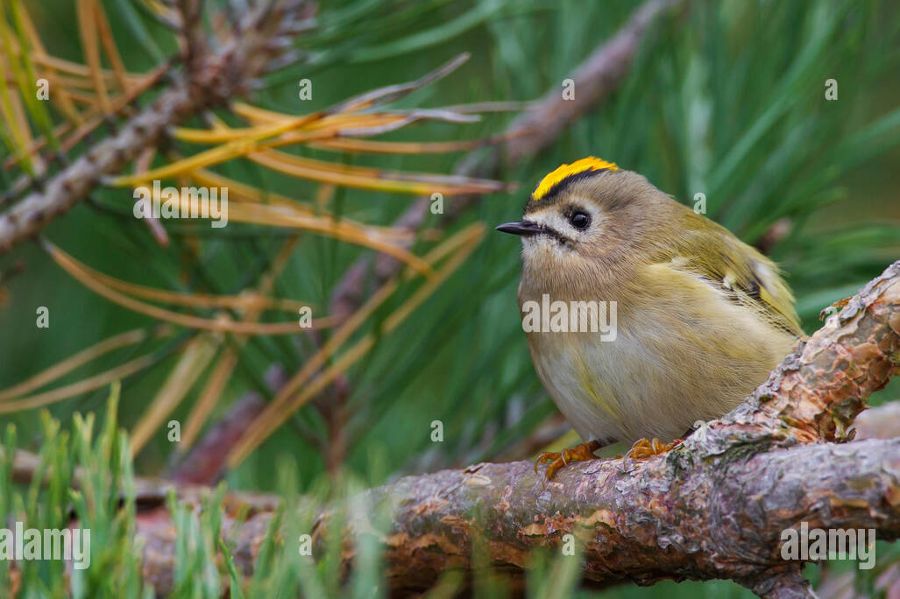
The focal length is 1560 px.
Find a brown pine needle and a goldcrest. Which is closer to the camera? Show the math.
Brown pine needle: at (169, 315), depth ~ 29.0 cm
Goldcrest: at (641, 310), depth ~ 32.7 cm
Depths: 29.0 < 32.7
Closer: brown pine needle
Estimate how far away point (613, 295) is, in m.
0.334
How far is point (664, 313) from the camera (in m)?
0.324
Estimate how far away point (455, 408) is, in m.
0.326
